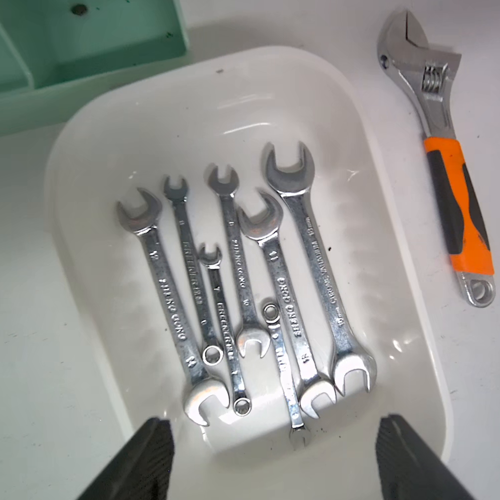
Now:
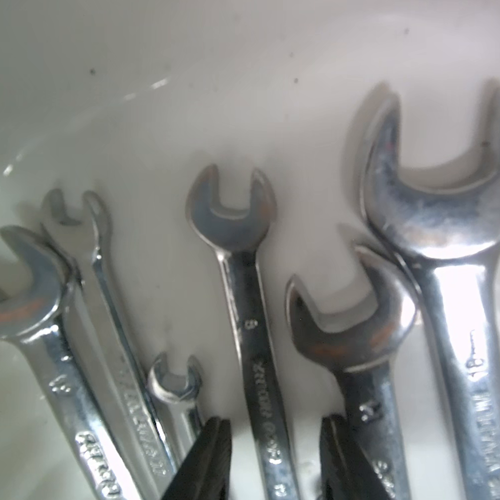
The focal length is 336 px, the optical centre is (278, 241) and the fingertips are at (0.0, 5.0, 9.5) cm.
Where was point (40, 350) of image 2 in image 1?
[146, 238]
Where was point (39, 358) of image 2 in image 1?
[145, 242]
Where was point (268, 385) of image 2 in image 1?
[242, 248]
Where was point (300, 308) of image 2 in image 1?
[244, 215]
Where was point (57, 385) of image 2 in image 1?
[152, 255]
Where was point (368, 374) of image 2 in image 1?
[270, 241]
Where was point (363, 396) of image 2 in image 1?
[270, 250]
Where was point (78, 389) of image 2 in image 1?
[160, 257]
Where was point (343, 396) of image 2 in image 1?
[262, 250]
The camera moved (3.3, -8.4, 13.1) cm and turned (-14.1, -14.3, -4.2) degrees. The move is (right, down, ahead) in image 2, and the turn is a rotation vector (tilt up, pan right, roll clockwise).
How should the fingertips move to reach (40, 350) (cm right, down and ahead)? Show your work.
In image 1: (146, 238)
Lens distortion: small
Corrected for the turn = (146, 238) rotated by (14.1, 14.3, 4.2) degrees = (237, 149)
Disparity in y = 149 − 350 = -201 px
Pixels from centre = 149 − 241 = -92 px
Depth = (focal length × move down − pixels from centre × move ahead) / disparity = (336 × (-8.4) − (-92) × 13.1) / (-201) = (-2822.4 − (-1205.2)) / (-201) = -1617.2 / (-201) = 8.0 cm
Right of the camera ≈ -5.7 cm
Down from the camera ≈ 2.4 cm
From the fingertips = (right, down, depth) − fingertips = (-5.7, 2.4, 8.0) − (0.0, 5.0, 9.5) = (-5.7, -2.6, -1.5) cm
If I closed now, would that point be between the fingertips? no
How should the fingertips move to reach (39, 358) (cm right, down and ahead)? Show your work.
In image 1: (145, 242)
Lens distortion: small
Corrected for the turn = (145, 242) rotated by (14.1, 14.3, 4.2) degrees = (236, 153)
Disparity in y = 153 − 358 = -205 px
Pixels from centre = 153 − 241 = -88 px
Depth = (focal length × move down − pixels from centre × move ahead) / disparity = (336 × (-8.4) − (-88) × 13.1) / (-205) = (-2822.4 − (-1152.8)) / (-205) = -1669.6 / (-205) = 8.1 cm
Right of the camera = (x − centre x) × depth / focal length = (39 − 278) × 8.1 / 336 = -5.8 cm
Down from the camera = (y − centre y) × depth / focal length = (358 − 241) × 8.1 / 336 = 2.8 cm
From the fingertips = (right, down, depth) − fingertips = (-5.8, 2.8, 8.1) − (0.0, 5.0, 9.5) = (-5.8, -2.2, -1.4) cm
If I closed now, would that point be between the fingertips? no
